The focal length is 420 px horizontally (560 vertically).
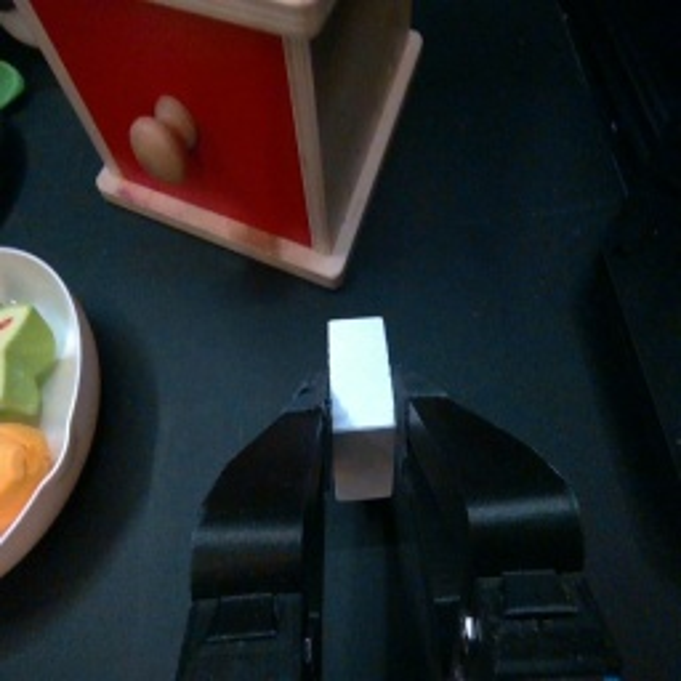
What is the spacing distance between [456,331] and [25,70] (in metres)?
0.319

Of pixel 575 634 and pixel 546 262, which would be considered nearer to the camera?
pixel 575 634

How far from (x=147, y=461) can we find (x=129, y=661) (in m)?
0.058

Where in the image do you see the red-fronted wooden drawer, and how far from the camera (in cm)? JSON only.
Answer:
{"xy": [254, 107], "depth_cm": 15.3}

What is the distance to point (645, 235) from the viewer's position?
188 mm

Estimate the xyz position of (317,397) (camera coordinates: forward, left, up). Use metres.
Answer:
(0.118, 0.007, -0.013)

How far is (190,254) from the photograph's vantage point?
0.729 ft

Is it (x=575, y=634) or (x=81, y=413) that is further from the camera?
(x=81, y=413)

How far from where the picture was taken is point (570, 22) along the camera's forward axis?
0.884 ft

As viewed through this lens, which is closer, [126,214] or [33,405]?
[33,405]

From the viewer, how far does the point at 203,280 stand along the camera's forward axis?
0.216m

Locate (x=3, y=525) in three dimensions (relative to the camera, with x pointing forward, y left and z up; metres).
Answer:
(0.152, 0.125, -0.052)

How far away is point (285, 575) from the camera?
7.1cm

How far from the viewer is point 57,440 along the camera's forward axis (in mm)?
180

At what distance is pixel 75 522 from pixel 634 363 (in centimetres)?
24.2

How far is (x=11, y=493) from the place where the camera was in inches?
6.04

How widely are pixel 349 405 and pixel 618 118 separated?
0.221 m

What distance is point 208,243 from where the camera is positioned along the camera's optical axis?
22.3cm
